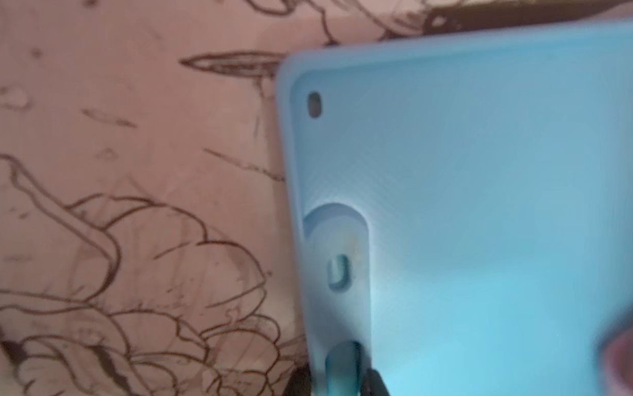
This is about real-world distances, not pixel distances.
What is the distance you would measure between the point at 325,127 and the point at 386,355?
0.208ft

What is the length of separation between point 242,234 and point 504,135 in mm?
63

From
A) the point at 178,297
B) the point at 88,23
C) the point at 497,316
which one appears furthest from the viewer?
the point at 497,316

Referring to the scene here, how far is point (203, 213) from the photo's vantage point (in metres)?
0.069

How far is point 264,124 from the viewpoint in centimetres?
6.5

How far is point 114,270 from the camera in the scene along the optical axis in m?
0.070

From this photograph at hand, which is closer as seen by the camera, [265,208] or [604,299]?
[265,208]

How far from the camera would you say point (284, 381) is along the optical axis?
9.3 centimetres

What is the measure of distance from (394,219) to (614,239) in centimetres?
7.4

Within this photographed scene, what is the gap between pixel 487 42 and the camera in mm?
67

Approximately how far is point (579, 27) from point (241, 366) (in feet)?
0.347

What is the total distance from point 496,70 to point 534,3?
0.045ft

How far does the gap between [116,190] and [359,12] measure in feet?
0.172

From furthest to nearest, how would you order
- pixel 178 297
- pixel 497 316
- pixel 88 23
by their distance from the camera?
pixel 497 316 > pixel 178 297 > pixel 88 23

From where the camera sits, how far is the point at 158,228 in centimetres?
6.8

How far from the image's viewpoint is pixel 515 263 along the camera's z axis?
94mm

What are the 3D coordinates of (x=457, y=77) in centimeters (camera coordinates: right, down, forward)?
(2.9, -2.3, 7.0)

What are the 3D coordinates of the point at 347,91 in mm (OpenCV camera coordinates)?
(6, -19, 66)

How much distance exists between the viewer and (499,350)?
0.106 m

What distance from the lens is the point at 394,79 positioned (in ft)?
0.220

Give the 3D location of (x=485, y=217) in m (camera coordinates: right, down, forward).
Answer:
(0.043, 0.005, 0.085)

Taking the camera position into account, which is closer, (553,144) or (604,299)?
(553,144)

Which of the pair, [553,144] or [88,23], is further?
[553,144]
